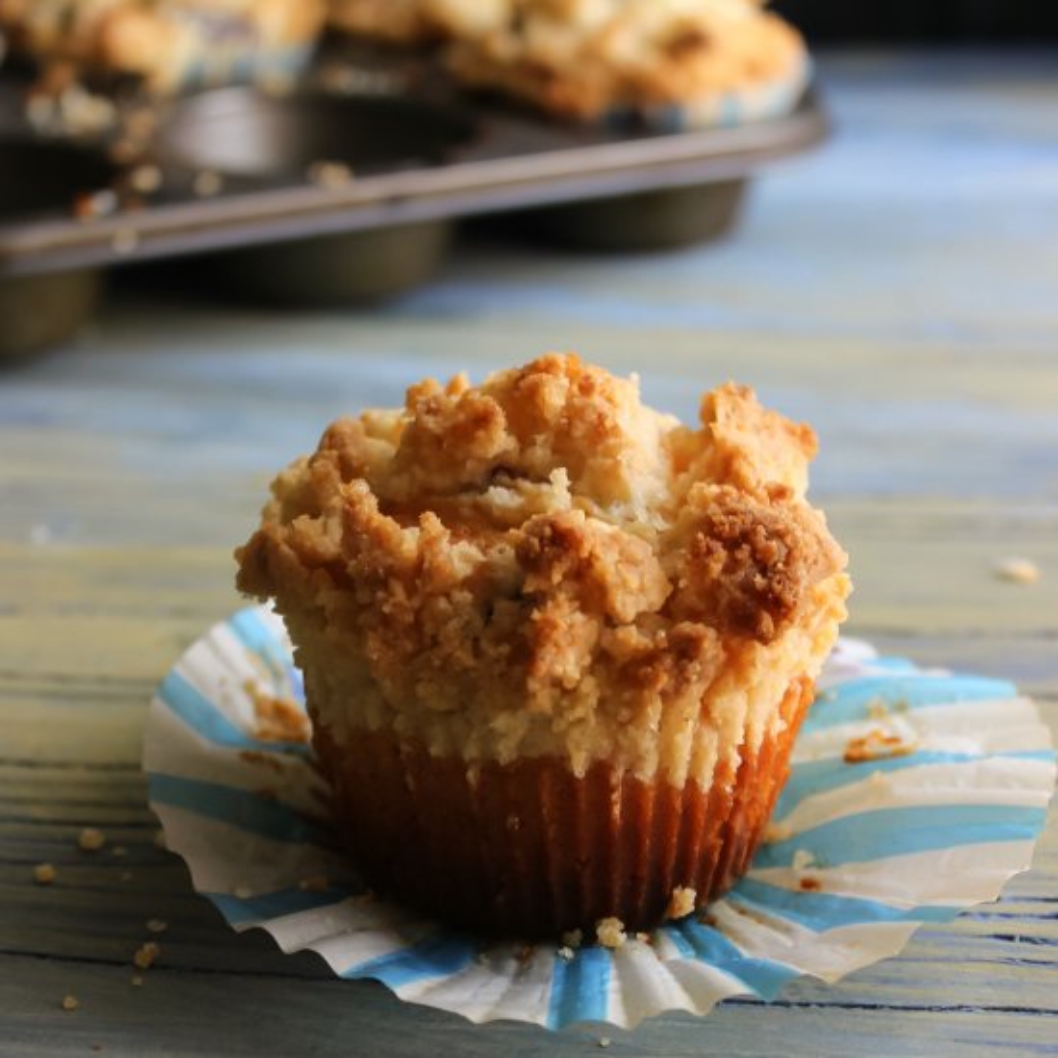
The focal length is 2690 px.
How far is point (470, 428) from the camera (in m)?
0.326
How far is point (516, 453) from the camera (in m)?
0.329
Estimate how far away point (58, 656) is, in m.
0.407
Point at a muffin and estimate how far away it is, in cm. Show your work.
Location: (554, 643)
Edge pixels: (491, 377), (618, 932)
Size in the image = sqrt((618 - 491)^2 + (932 - 377)^2) = 569 px
Physical size ≈ 6.8 cm
Distance = focal length * physical size / size in the image = 2690 * 6.8 / 569 = 32.1 cm
